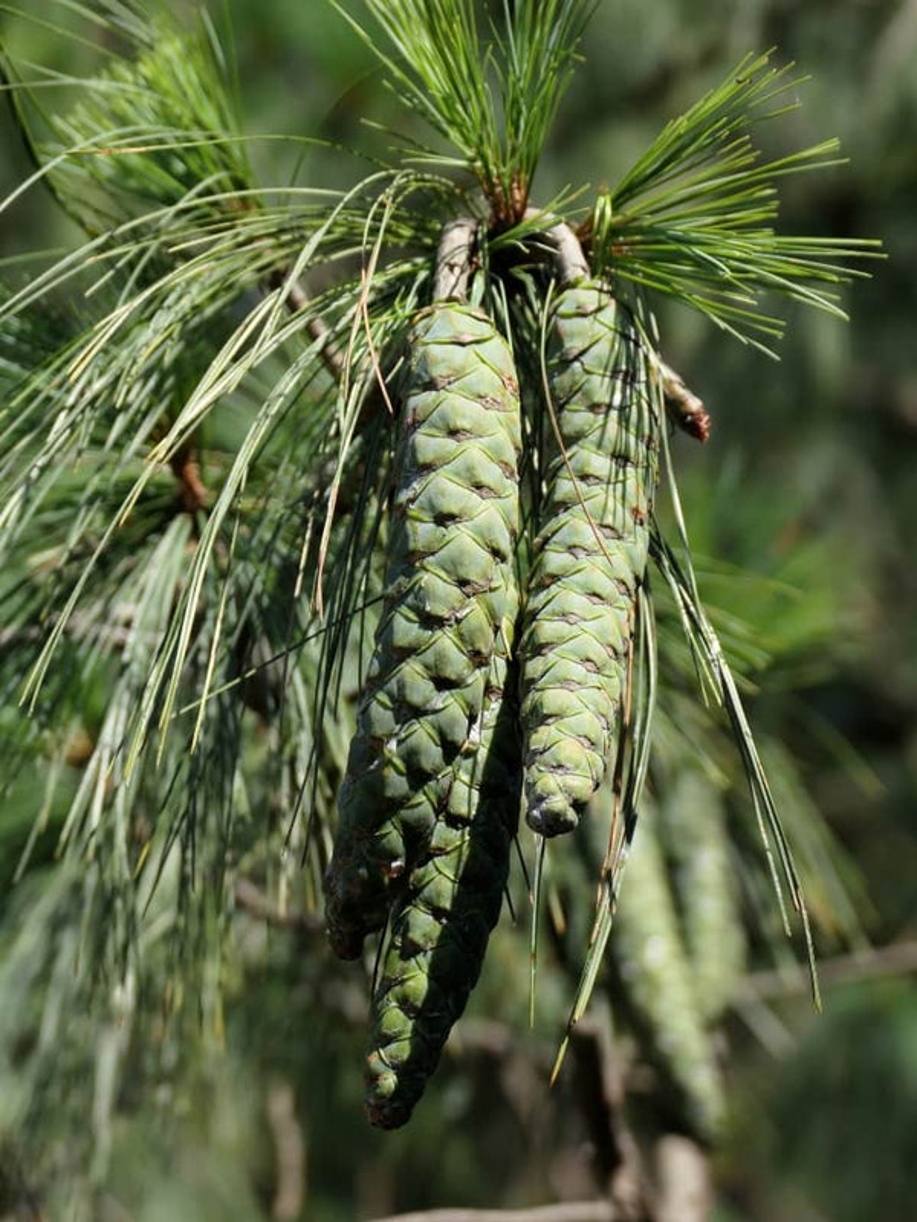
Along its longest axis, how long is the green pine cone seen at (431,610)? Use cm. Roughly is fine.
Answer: 19 centimetres
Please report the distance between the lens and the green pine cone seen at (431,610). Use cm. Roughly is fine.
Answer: 71 centimetres
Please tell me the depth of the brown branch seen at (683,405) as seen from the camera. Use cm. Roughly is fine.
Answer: 80 centimetres
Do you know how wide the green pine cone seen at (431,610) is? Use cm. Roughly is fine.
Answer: 3 centimetres
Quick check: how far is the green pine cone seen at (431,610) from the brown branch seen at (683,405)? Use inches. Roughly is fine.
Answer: 5 inches
